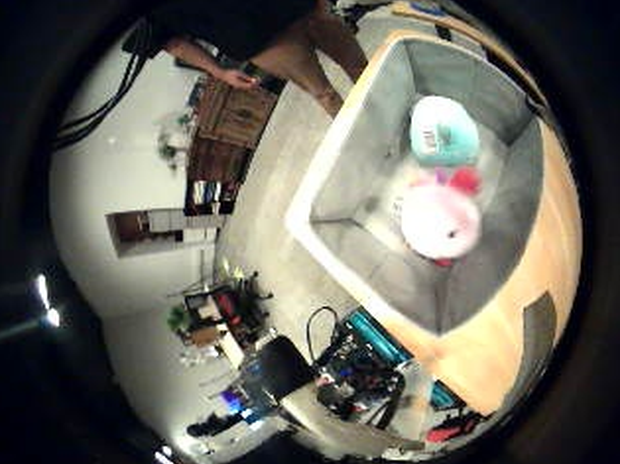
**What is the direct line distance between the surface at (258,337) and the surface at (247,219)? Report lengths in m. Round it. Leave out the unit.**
2.0

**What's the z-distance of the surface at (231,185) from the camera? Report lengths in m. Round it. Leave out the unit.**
2.0

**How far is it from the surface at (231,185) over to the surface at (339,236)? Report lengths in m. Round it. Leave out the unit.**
2.3

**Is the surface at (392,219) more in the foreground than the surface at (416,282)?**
Nope

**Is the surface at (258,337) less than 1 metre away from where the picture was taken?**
Nope

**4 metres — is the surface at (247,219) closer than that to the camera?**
Yep

